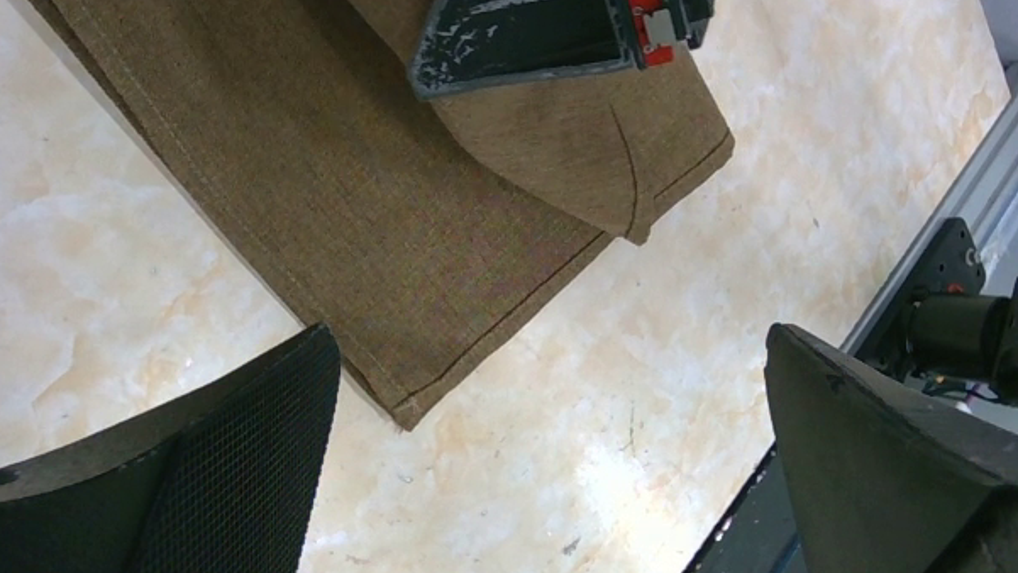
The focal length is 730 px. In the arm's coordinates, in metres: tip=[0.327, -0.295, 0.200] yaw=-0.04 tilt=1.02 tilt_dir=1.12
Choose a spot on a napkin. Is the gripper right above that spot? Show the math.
Napkin: at (297, 131)
Spot straight below the gripper: (311, 307)
Error right in the image ≈ -0.008 m
Error up in the image ≈ 0.071 m
Image right, in the arm's axes = (cos(yaw), sin(yaw)) = (cos(-0.04), sin(-0.04)) = (0.999, -0.040)
Image up, in the arm's axes = (-sin(yaw), cos(yaw)) = (0.040, 0.999)
Move = error right × image right + error up × image up = -0.008 × (0.999, -0.040) + 0.071 × (0.040, 0.999) = (-0.005, 0.071) m
Goal = tip + move = (0.327, -0.295) + (-0.005, 0.071) = (0.322, -0.224) m
Distance to move = √((-0.005)² + 0.071²) = 0.071 m
Lined up (within 0.02 m)? 0.071 ≥ 0.02, so no
